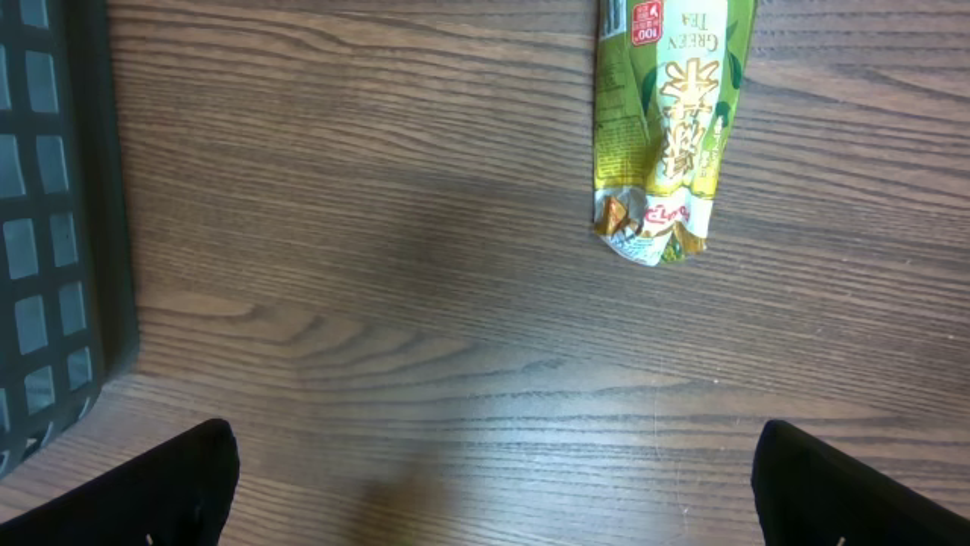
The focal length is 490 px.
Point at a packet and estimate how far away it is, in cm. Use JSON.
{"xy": [672, 128], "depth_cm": 19.4}
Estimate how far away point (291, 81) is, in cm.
26.1
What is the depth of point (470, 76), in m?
0.248
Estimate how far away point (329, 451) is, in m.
0.315
